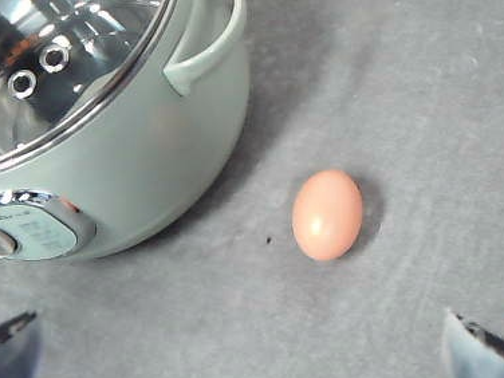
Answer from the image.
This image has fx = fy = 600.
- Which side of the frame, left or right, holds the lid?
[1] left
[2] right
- 1
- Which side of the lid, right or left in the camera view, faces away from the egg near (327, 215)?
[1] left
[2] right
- 1
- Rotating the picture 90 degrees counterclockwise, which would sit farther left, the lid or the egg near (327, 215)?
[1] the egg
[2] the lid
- 2
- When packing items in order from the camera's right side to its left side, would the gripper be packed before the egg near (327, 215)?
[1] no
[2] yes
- 1
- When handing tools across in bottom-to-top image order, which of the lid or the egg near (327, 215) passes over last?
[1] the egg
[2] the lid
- 2
